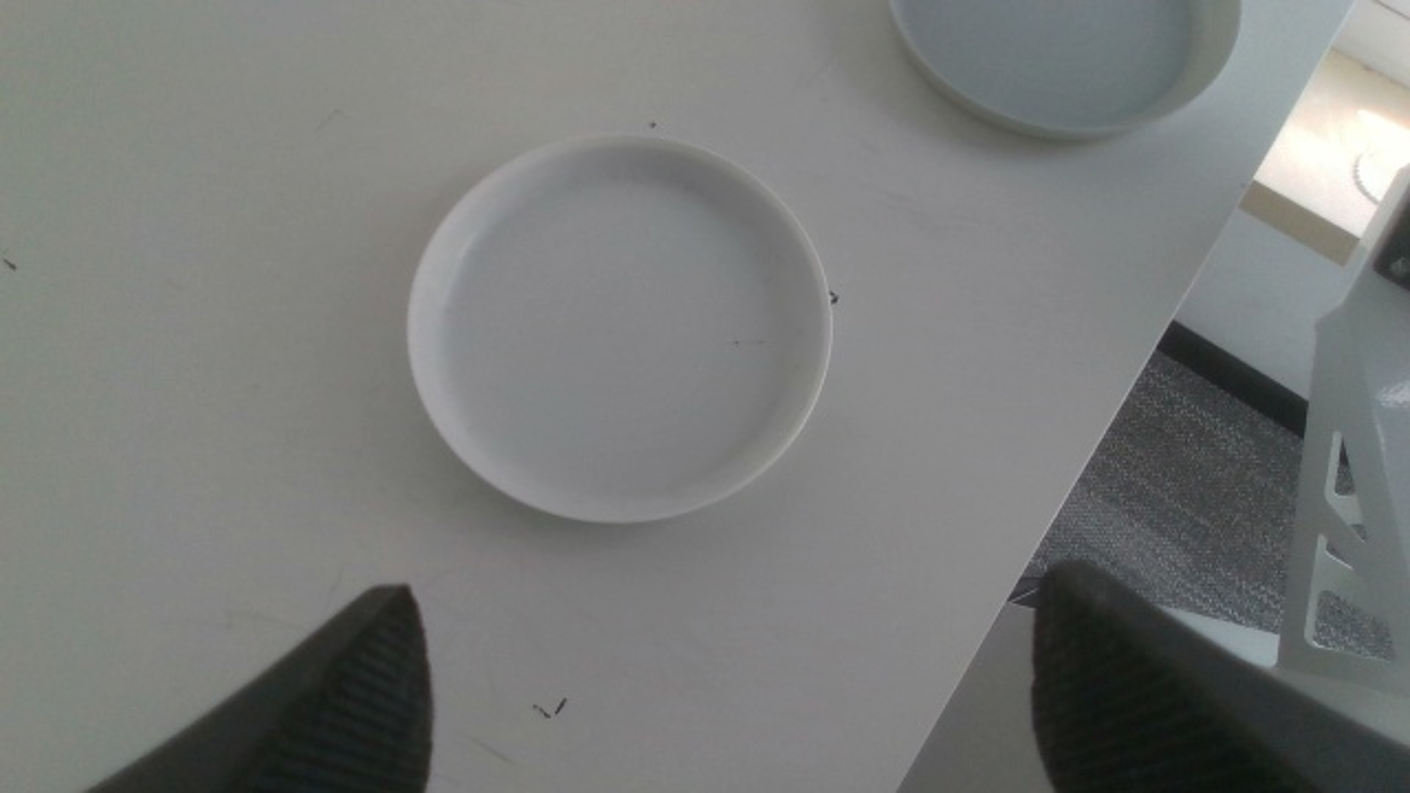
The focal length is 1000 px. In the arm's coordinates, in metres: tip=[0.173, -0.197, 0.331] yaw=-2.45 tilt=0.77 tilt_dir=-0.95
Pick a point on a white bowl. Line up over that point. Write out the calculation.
White bowl: at (624, 324)
Going straight down, the gripper lands at: (681, 773)
Gap right in the image: about -0.021 m
Gap up in the image: about 0.181 m
Image right, in the arm's axes = (cos(yaw), sin(yaw)) = (cos(-2.45), sin(-2.45)) = (-0.770, -0.638)
Image up, in the arm's axes = (-sin(yaw), cos(yaw)) = (0.638, -0.770)
Move = gap right * image right + gap up * image up = -0.021 * (-0.770, -0.638) + 0.181 * (0.638, -0.770) = (0.132, -0.126) m
Target = tip + move = (0.173, -0.197) + (0.132, -0.126) = (0.305, -0.323) m
Distance to move = sqrt(0.132^2 + (-0.126)^2) = 0.182 m
Lined up before the move (within 0.02 m)? 0.182 >= 0.02, so no
